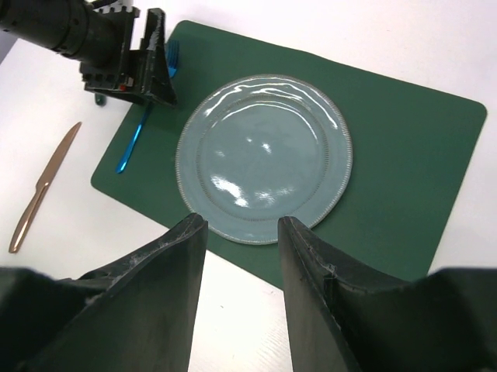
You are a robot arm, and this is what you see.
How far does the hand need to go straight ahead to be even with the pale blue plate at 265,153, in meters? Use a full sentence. Depth-wise, along the approach, the pale blue plate at 265,153 lies in front of the fingers by 0.201 meters.
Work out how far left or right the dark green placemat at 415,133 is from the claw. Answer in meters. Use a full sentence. The left/right displacement of the dark green placemat at 415,133 relative to the tool tip is 0.206 meters to the right.
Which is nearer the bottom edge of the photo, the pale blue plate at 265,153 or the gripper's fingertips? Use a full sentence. The gripper's fingertips are nearer the bottom of the photo than the pale blue plate at 265,153.
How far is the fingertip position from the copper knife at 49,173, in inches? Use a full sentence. The copper knife at 49,173 is located 17.3 inches from the end effector's fingertips.
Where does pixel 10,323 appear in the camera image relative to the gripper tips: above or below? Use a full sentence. Pixel 10,323 appears below the gripper tips in the camera image.
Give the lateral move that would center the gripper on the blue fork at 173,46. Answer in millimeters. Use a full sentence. With respect to the gripper tips, the lateral displacement of the blue fork at 173,46 is 111 millimeters to the left.
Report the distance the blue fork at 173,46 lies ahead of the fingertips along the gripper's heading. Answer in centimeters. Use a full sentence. Depth-wise, along the approach, the blue fork at 173,46 lies in front of the fingers by 38.1 centimeters.
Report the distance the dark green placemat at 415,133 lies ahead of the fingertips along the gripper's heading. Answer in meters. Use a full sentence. The dark green placemat at 415,133 lies ahead of the gripper tips, along the gripper axis, by 0.202 meters.
